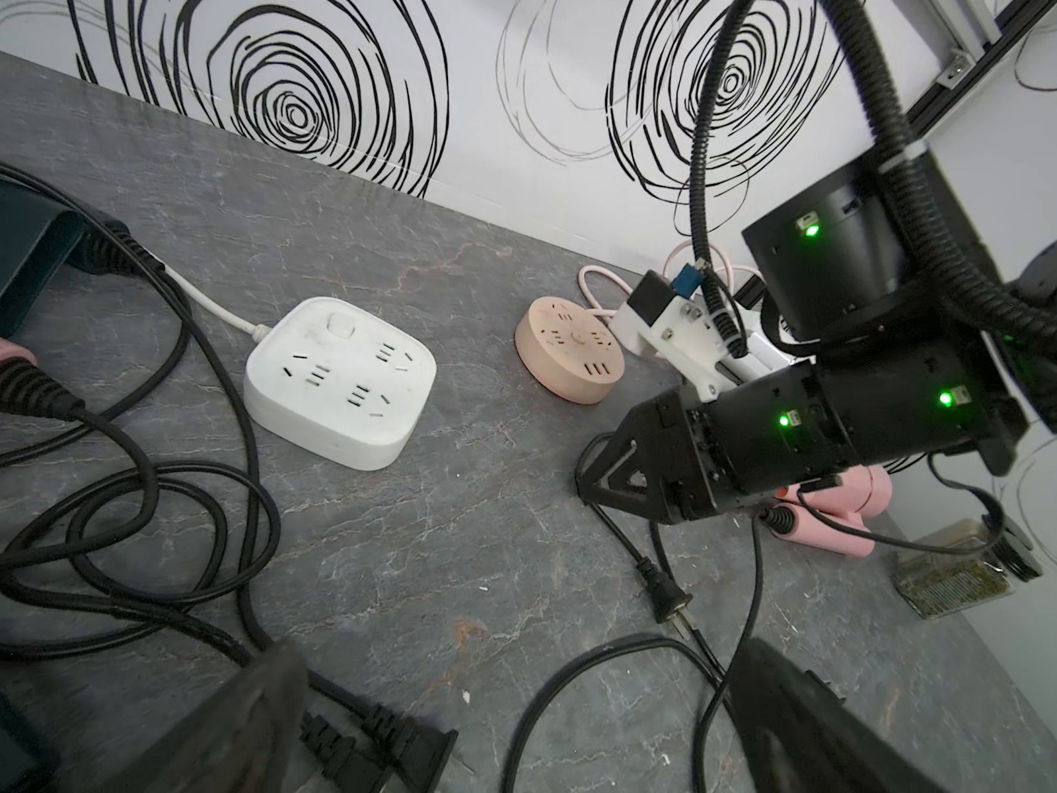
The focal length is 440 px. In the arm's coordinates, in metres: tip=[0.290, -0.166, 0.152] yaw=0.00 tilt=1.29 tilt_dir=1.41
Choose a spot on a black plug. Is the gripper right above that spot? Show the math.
Black plug: at (413, 745)
Going straight down, the gripper lands at: (367, 752)
Offset right in the image: about 0.020 m
Offset up in the image: about 0.005 m
Image right, in the arm's axes = (cos(yaw), sin(yaw)) = (cos(0.00), sin(0.00)) = (1.000, 0.000)
Image up, in the arm's axes = (-sin(yaw), cos(yaw)) = (0.000, 1.000)
Move = offset right * image right + offset up * image up = 0.020 * (1.000, 0.000) + 0.005 * (0.000, 1.000) = (0.020, 0.005) m
Target = tip + move = (0.290, -0.166) + (0.020, 0.005) = (0.310, -0.161) m
Length of the move = sqrt(0.020^2 + 0.005^2) = 0.021 m
Lined up (within 0.02 m)? 0.021 >= 0.02, so no
